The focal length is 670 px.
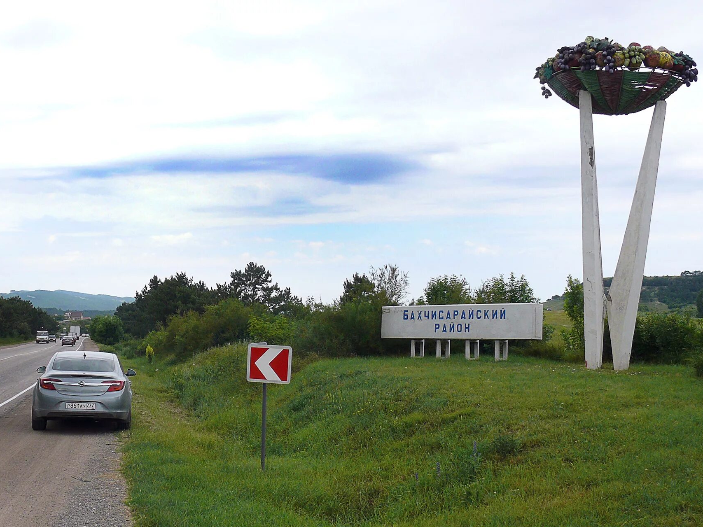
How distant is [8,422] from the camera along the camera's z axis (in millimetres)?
14149

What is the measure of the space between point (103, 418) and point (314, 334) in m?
13.3

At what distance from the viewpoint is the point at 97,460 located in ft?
34.3

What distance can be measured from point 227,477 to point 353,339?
15.6 meters

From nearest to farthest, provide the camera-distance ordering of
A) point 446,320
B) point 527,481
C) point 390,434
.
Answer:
point 527,481 → point 390,434 → point 446,320

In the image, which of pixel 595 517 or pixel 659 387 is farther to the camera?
pixel 659 387

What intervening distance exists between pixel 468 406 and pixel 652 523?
533 centimetres

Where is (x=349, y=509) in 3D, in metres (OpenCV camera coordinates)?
(-0.02, 3.36, 9.13)

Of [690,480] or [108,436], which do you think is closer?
[690,480]

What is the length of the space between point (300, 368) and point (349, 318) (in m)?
2.86

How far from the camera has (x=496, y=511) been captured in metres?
7.39

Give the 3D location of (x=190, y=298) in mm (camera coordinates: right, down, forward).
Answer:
(-17830, 3918, 74093)

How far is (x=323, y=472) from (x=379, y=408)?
2876 mm

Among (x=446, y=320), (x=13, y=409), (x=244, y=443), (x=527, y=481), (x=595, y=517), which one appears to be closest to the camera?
(x=595, y=517)

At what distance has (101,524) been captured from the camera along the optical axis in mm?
6959

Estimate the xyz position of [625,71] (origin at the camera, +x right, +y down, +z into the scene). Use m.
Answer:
(6.62, -4.65, 16.18)

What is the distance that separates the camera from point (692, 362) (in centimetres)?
1427

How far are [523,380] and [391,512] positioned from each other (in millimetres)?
6091

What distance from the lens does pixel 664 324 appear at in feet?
65.6

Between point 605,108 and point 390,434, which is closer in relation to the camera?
point 390,434

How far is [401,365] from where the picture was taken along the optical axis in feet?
62.7

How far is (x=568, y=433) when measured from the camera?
915 centimetres

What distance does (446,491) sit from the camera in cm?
854
